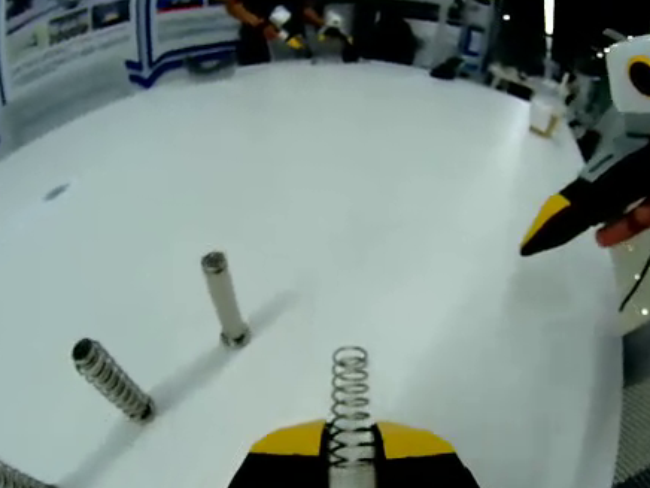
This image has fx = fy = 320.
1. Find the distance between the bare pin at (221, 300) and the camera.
13.8 centimetres
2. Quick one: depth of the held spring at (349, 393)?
14.1 centimetres
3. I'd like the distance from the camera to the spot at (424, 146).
41.1 centimetres
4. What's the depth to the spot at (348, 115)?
50.1 centimetres
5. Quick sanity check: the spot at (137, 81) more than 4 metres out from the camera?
nope
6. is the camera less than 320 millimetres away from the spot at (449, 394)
yep
